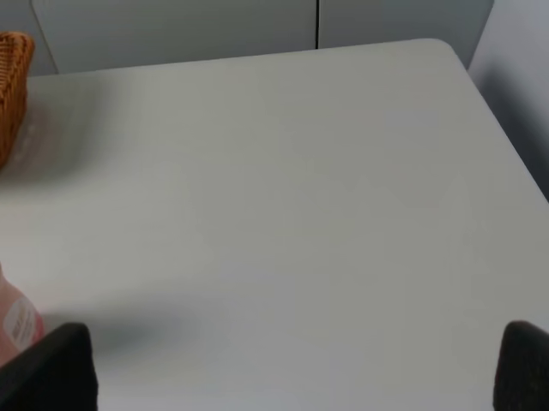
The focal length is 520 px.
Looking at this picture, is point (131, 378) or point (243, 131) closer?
point (131, 378)

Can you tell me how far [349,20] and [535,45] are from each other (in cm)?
25.9

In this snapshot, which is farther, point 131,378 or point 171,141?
point 171,141

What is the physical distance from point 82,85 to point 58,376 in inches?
23.31

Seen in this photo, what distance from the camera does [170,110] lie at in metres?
0.59

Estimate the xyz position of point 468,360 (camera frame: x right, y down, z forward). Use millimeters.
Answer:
(144, 111, 382)

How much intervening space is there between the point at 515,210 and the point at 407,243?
106 millimetres

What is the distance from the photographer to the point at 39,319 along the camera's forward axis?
15.83 inches

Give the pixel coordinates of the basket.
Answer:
[13, 86]

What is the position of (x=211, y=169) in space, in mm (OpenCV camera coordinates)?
(-62, -40, 526)

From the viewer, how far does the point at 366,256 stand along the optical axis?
44.7cm

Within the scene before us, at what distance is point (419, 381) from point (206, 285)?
18.2 centimetres

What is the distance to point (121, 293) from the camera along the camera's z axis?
1.428 feet

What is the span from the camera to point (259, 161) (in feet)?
1.74

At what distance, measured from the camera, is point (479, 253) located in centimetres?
44.3

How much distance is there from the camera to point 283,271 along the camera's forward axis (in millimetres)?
441

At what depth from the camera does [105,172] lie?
20.93 inches

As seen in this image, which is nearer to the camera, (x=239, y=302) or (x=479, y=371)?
(x=479, y=371)
